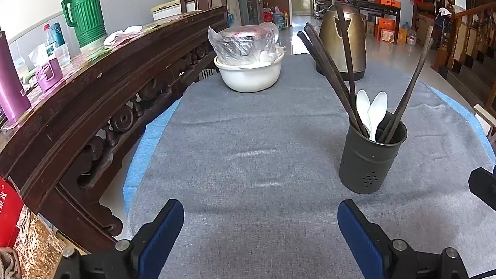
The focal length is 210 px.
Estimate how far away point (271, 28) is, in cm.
46.0
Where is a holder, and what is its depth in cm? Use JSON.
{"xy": [372, 159], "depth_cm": 22.9}
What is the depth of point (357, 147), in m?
0.236
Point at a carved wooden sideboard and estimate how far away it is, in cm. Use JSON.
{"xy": [106, 101], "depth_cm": 32.3}
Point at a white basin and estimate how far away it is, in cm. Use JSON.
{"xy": [249, 74], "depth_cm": 47.1}
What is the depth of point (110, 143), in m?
0.359
